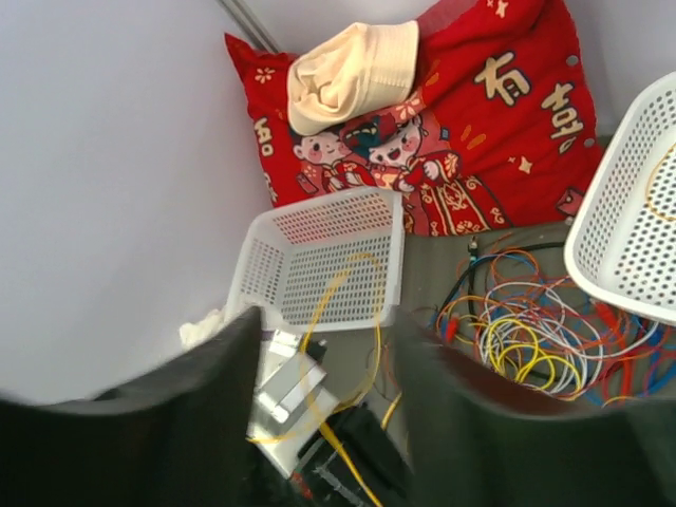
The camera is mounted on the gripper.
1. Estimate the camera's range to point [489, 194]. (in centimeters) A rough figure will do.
It's 62cm away.
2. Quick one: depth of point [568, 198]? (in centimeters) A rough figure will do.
Around 60cm.
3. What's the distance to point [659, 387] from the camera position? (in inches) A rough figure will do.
Close to 18in.
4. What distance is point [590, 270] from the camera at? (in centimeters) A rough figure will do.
The depth is 53cm.
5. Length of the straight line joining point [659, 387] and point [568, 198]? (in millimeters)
Estimated: 272mm.
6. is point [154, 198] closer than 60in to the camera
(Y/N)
Y
